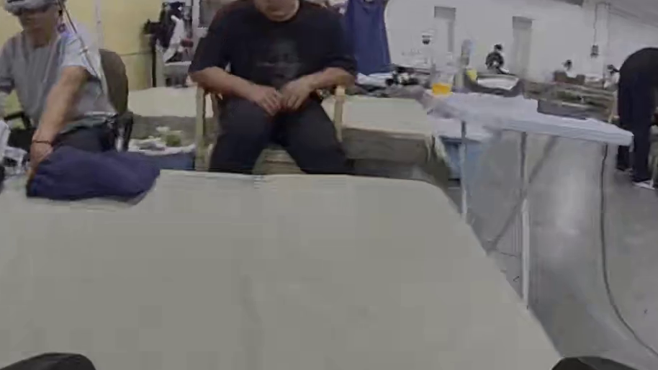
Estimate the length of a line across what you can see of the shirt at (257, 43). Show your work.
Real size: about 54.8 cm
Endpoints: (201, 42), (346, 46)
Apparent size = sqrt((346 - 201)^2 + (46 - 42)^2) = 145 px
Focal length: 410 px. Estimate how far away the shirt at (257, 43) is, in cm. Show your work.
Distance from the camera = focal length * real size / apparent size = 410 * 54.8 / 145 = 155.0 cm
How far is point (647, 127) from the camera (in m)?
2.781
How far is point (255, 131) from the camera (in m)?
1.327
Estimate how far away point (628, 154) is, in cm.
307.4
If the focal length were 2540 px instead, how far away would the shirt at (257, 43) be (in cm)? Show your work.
Distance from the camera = focal length * real size / apparent size = 2540 * 54.8 / 145 = 959.9 cm
